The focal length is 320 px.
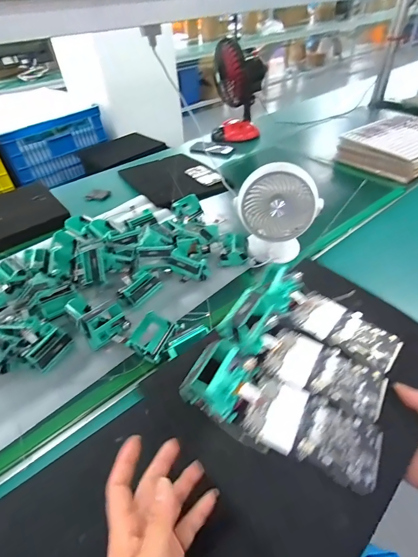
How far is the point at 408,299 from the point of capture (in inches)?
44.59

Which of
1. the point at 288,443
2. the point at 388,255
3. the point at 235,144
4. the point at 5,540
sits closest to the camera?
the point at 288,443

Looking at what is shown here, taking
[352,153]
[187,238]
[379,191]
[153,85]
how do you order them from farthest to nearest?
[153,85], [352,153], [379,191], [187,238]

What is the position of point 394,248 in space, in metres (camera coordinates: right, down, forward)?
(0.658, -0.105, 1.120)

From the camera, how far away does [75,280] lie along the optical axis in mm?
625

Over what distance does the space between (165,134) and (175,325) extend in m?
1.621

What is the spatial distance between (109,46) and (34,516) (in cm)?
171.3

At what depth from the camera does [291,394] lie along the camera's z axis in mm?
350

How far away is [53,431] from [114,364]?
11.9 cm

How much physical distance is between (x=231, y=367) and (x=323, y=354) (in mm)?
125

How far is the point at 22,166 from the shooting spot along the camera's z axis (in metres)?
1.415

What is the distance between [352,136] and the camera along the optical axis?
3.315 ft

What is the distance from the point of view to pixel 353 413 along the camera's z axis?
13.26 inches

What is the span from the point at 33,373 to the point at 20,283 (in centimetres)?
20.9

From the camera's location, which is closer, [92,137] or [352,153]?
[352,153]

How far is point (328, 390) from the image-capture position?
1.165 ft

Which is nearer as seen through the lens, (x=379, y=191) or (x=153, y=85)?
(x=379, y=191)

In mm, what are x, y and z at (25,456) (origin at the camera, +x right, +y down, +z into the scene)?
(-243, 235, 418)

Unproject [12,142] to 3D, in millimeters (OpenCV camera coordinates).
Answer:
(-844, -584, 1358)

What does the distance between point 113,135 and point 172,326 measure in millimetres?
1524

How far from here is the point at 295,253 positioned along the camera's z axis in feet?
2.200

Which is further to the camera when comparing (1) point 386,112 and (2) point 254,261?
(1) point 386,112

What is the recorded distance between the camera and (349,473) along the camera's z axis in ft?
0.976
